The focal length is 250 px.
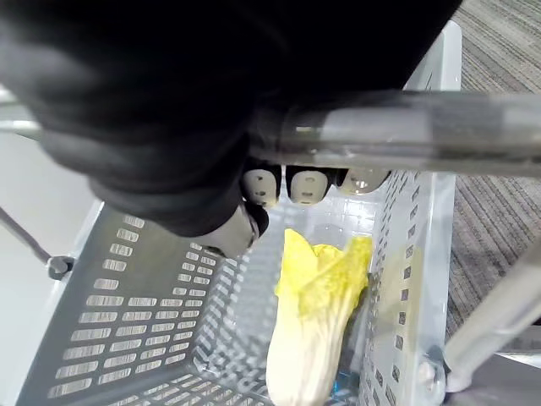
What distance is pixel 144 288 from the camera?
271 millimetres

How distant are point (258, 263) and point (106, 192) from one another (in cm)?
32.0

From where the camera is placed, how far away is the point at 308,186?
0.315 feet

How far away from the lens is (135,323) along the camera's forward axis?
10.58 inches

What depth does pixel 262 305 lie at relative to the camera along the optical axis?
354 mm

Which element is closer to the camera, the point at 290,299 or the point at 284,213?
the point at 290,299

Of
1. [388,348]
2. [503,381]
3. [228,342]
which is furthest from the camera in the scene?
[228,342]

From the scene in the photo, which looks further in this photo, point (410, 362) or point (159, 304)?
point (159, 304)

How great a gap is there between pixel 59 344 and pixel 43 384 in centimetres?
3.0

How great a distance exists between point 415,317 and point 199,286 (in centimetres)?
29.0

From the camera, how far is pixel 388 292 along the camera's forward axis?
0.194 meters

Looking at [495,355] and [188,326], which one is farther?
[188,326]

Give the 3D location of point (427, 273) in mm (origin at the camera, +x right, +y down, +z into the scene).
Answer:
(80, 29, 125)

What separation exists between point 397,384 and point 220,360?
0.885 feet

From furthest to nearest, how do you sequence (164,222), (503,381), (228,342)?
1. (228,342)
2. (503,381)
3. (164,222)

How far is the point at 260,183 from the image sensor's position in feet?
0.312

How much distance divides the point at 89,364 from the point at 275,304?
210 mm

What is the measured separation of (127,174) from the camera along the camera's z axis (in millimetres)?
58

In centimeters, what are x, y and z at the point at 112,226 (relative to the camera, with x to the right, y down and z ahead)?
(-13.6, 1.2, 22.9)

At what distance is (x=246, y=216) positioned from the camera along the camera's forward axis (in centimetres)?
9.7

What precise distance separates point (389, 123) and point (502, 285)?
6.4cm

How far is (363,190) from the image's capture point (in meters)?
0.102

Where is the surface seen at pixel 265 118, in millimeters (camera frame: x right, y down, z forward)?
(1, -24, 64)
